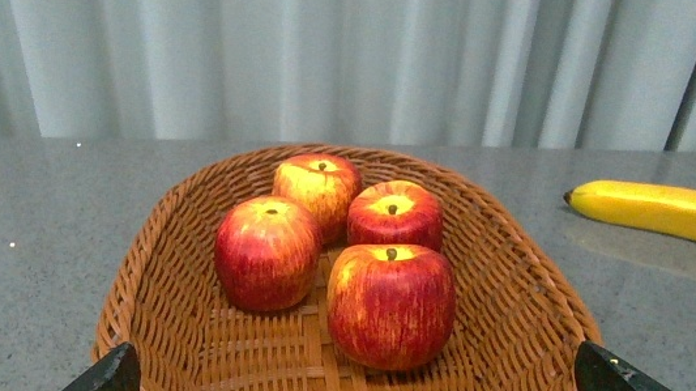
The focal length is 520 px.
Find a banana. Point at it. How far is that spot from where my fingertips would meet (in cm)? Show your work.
Where the fingertips would meet: at (346, 351), depth: about 10.2 cm
Banana: at (686, 213), depth: about 44.7 cm
Ahead = object depth - fingertip depth = 44.7 - 10.2 = 34.5 cm
Right of the fingertips: about 32.5 cm
Down from the fingertips: about -4.6 cm
Total distance = sqrt(ahead^2 + right^2 + down^2) = sqrt(34.5^2 + 32.5^2 + (-4.6)^2) = 47.6 cm
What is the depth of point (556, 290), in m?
0.266
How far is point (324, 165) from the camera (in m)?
0.398
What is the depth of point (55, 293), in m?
0.373
